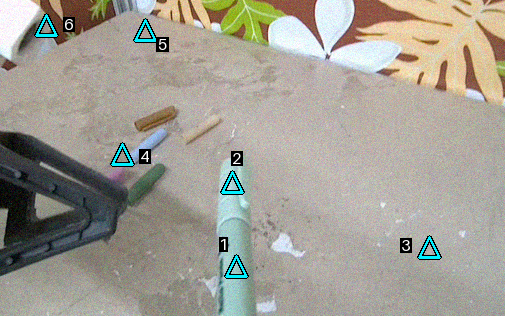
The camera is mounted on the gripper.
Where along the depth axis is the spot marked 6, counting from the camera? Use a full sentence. From where the picture was taken, the spot marked 6 is about 0.214 metres away.
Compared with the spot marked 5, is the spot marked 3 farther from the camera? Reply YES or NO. NO
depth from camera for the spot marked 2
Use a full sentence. The distance from the camera to the spot marked 2 is 0.159 metres.
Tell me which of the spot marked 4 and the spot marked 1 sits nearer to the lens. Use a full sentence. In this photo, of the spot marked 4 and the spot marked 1, the one closer to the camera is the spot marked 1.
